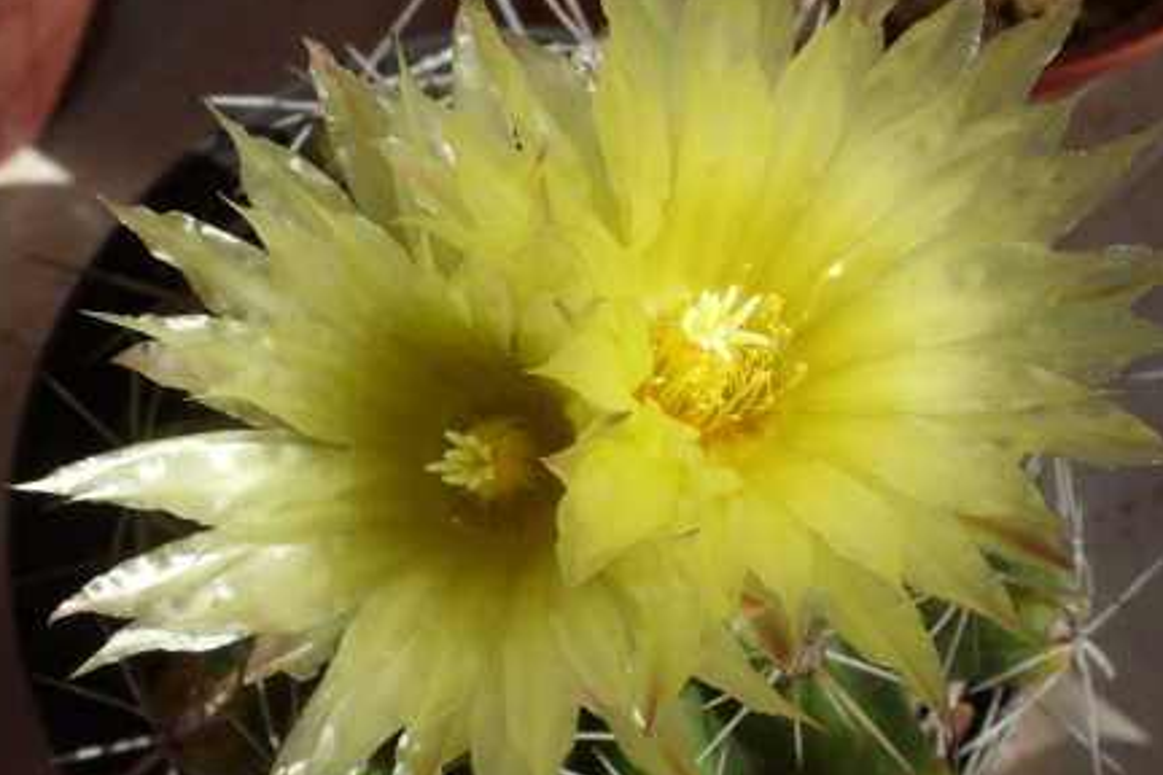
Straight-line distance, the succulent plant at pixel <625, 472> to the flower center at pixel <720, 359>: 1.8 cm.
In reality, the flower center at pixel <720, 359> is 1.3 cm wide.
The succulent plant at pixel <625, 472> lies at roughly 20.6 cm from the camera.
